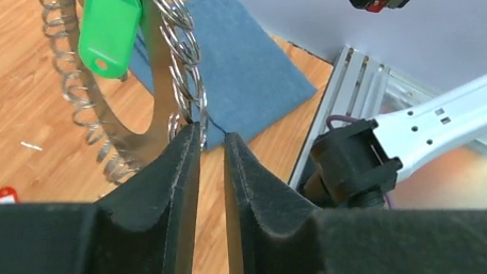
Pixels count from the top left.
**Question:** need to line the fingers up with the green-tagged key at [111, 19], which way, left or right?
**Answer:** Left

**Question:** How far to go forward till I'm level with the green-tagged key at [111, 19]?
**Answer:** 0.033 meters

